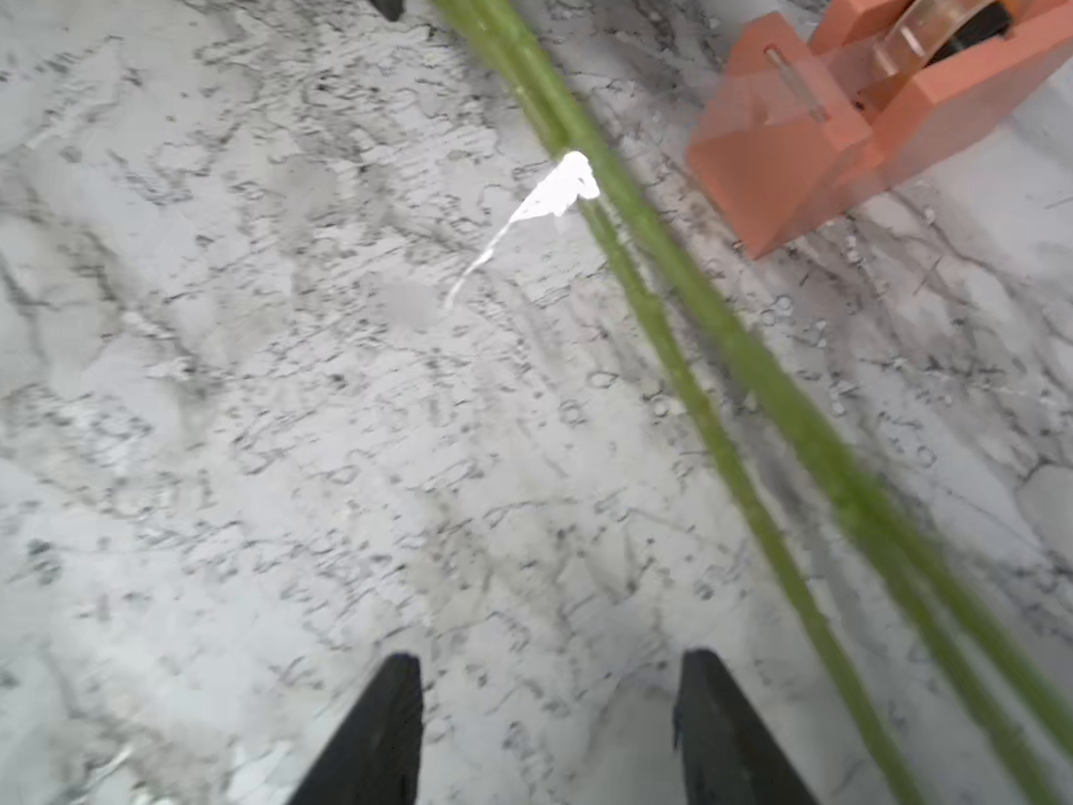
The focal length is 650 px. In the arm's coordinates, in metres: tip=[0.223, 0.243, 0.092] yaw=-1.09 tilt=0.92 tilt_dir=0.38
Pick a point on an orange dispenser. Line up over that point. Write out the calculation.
Orange dispenser: pixel (825, 119)
Where the gripper would land: (518, 681)
Offset right in the image ≈ 0.075 m
Offset up in the image ≈ 0.128 m
Image right, in the arm's axes = (cos(yaw), sin(yaw)) = (cos(-1.09), sin(-1.09)) = (0.462, -0.887)
Image up, in the arm's axes = (-sin(yaw), cos(yaw)) = (0.887, 0.462)
Move = offset right × image right + offset up × image up = 0.075 × (0.462, -0.887) + 0.128 × (0.887, 0.462) = (0.148, -0.007) m
Goal = tip + move = (0.223, 0.243) + (0.148, -0.007) = (0.371, 0.236) m
Length of the move = √(0.148² + (-0.007)²) = 0.148 m
Already lined up (within 0.02 m)? 0.148 ≥ 0.02, so no
